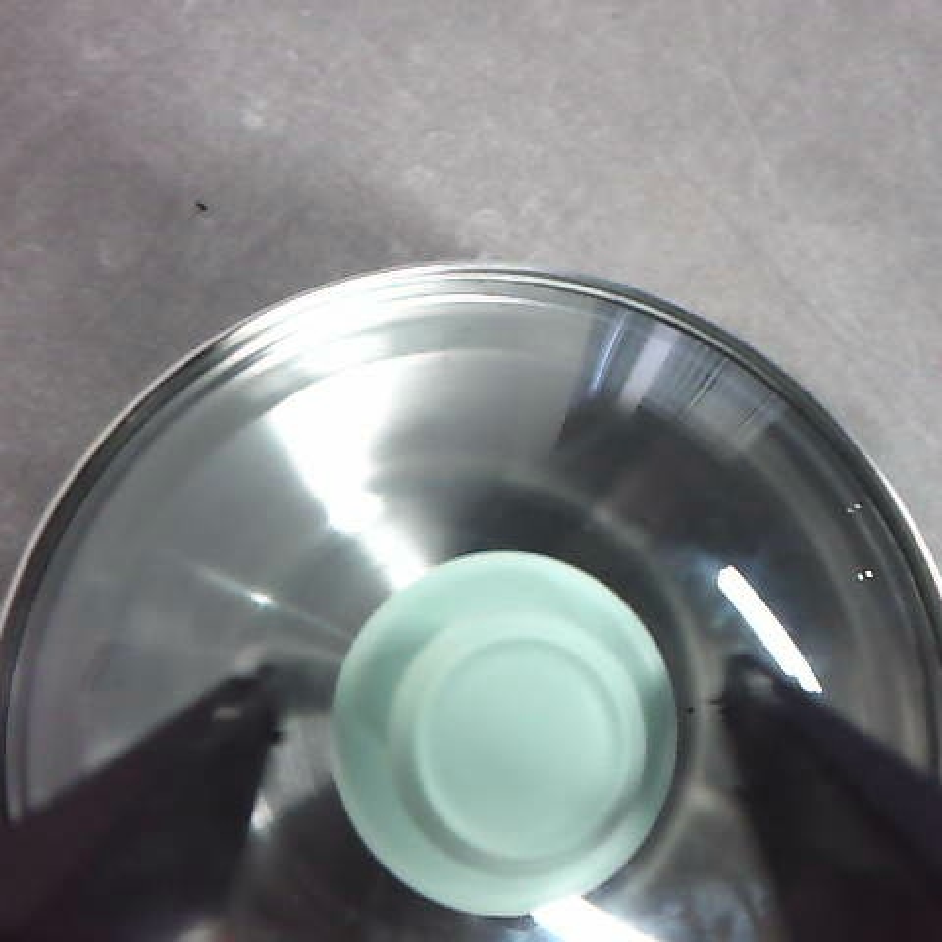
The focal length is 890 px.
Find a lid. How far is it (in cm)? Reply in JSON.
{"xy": [562, 436], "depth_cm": 16.5}
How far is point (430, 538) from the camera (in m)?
0.159
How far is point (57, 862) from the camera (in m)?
0.076
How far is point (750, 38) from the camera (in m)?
0.341
